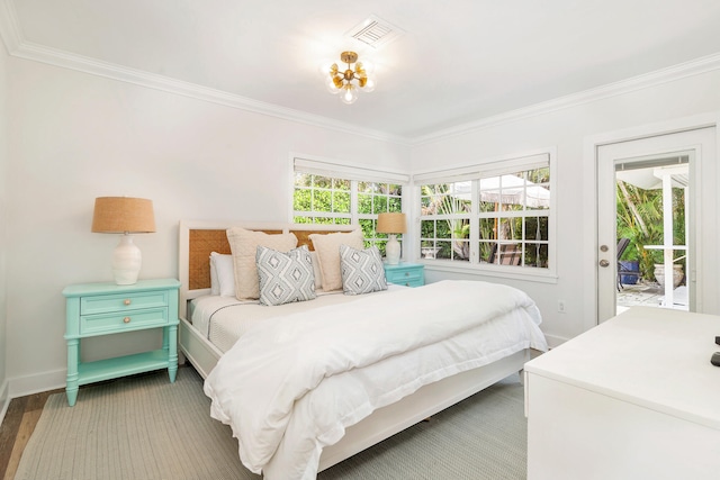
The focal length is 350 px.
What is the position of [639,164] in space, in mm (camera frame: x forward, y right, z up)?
(2969, 2356, 635)

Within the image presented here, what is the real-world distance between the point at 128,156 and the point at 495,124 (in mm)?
3531

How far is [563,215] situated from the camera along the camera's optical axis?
3375mm

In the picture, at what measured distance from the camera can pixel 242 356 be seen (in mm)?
1641

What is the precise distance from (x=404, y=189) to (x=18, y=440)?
4.26 meters

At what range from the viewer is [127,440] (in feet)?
6.30

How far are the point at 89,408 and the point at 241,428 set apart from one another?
1.54 m

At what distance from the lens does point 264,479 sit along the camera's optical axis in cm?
139

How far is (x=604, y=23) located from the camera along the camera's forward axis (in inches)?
84.3

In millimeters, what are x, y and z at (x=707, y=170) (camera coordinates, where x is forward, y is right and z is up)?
(2637, 2597, 522)

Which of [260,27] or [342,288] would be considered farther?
[342,288]

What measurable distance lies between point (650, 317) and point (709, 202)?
1.83 meters

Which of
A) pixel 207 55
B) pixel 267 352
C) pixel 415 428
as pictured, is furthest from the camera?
pixel 207 55

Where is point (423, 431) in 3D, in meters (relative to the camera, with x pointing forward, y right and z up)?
(2.02, 0.36, -1.10)

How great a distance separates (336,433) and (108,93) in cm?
298

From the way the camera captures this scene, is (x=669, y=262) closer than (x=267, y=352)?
No

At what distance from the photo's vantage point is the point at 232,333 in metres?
2.03

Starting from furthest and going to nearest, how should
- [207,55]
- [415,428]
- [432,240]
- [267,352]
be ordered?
[432,240]
[207,55]
[415,428]
[267,352]

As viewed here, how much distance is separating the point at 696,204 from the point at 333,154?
325 cm

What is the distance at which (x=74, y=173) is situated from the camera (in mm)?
2607

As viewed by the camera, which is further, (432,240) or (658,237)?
(432,240)

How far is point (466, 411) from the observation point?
2236 mm

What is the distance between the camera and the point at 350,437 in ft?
5.15
